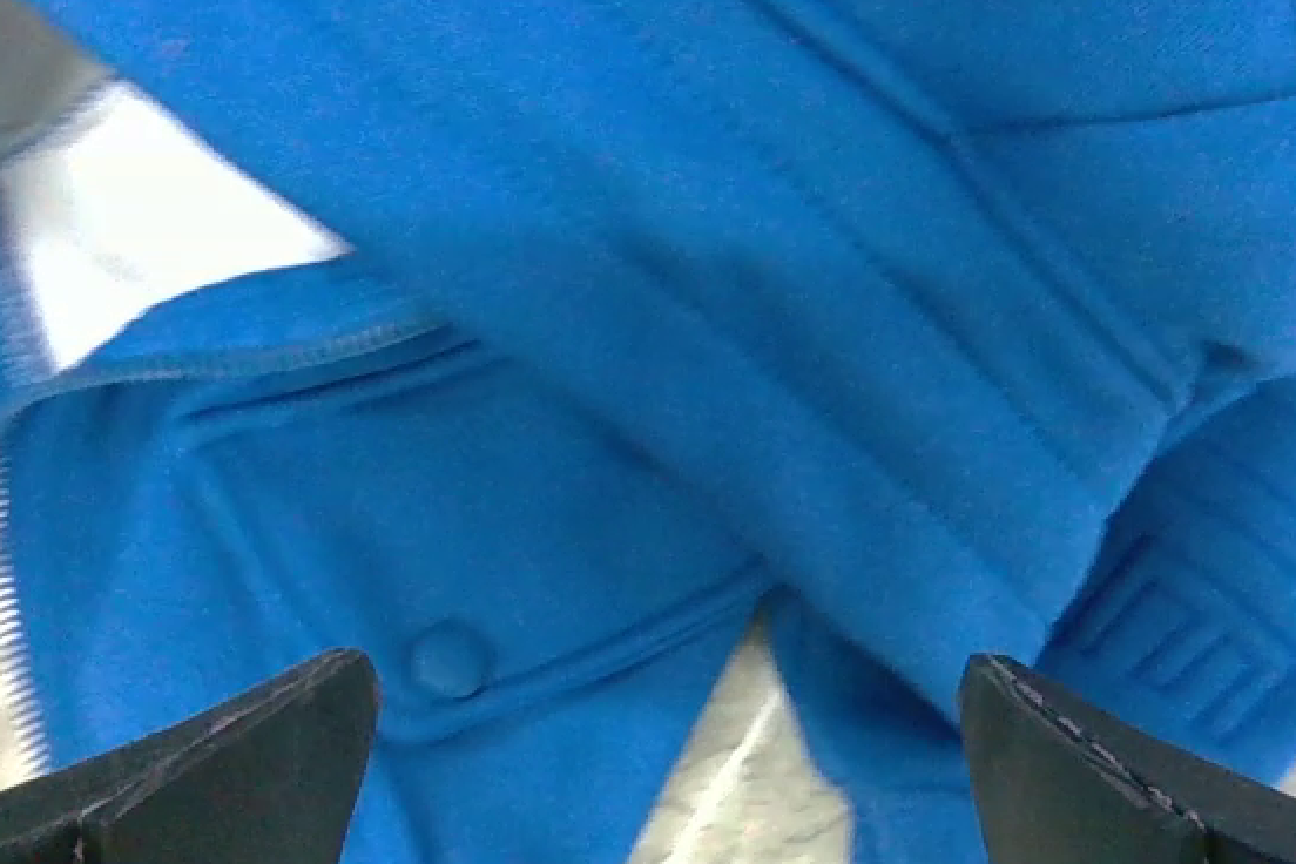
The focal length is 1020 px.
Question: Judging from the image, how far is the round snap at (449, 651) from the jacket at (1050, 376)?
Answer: 12.3 cm

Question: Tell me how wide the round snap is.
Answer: 1.6 cm

